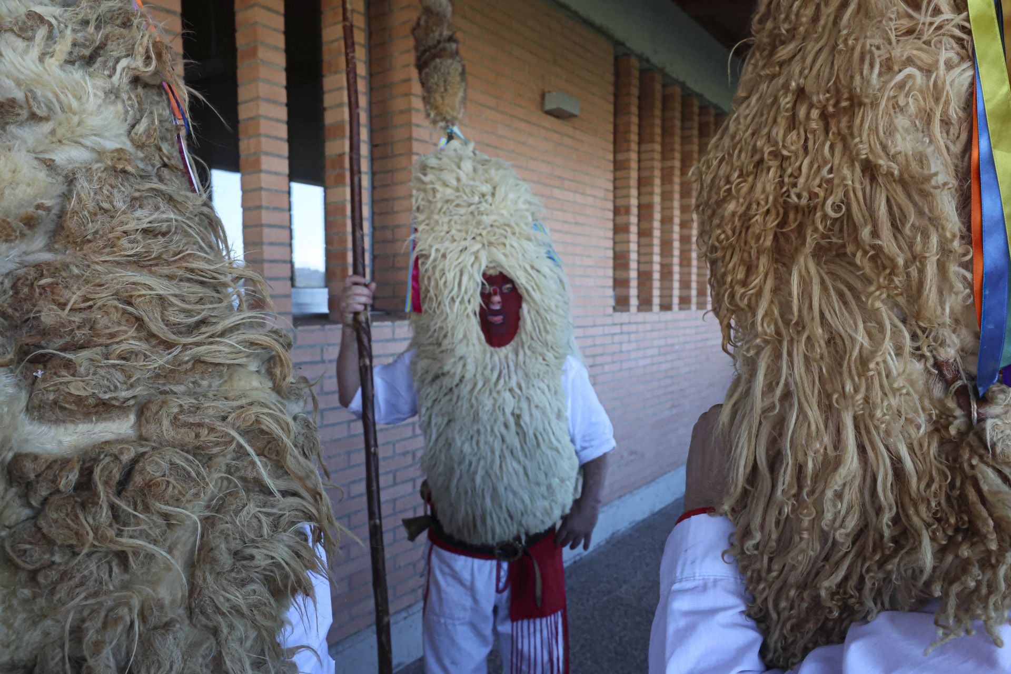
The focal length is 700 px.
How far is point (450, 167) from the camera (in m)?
1.610
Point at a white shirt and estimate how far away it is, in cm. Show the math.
Pixel: (572, 386)
Edges: (358, 390), (608, 418)
Size in pixels = √((608 − 358)² + (418 − 390)²) = 252 px
Actual size ≈ 64.2 cm
Distance from the camera = focal length × actual size ÷ size in pixels = 700 × 64.2 ÷ 252 = 178.3 cm
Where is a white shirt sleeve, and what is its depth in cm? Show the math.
Pixel: (585, 413)
Edges: (569, 356), (596, 457)
Size in pixels = √((596 − 569)² + (457 − 356)²) = 105 px
Actual size ≈ 26.7 cm
Distance from the camera = focal length × actual size ÷ size in pixels = 700 × 26.7 ÷ 105 = 178.0 cm
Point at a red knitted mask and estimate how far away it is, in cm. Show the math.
Pixel: (499, 309)
Edges: (498, 347), (499, 274)
Size in pixels = √((499 − 498)² + (347 − 274)²) = 73 px
Actual size ≈ 17.1 cm
Distance from the camera = focal length × actual size ÷ size in pixels = 700 × 17.1 ÷ 73 = 164.0 cm
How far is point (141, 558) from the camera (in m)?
0.670
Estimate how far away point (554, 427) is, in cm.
165.9
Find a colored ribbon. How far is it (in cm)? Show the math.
Pixel: (991, 258)
Edges: (982, 88), (982, 394)
Size in pixels = 394 − 88 = 306 px
Actual size ≈ 31.7 cm
Distance from the camera = focal length × actual size ÷ size in pixels = 700 × 31.7 ÷ 306 = 72.5 cm
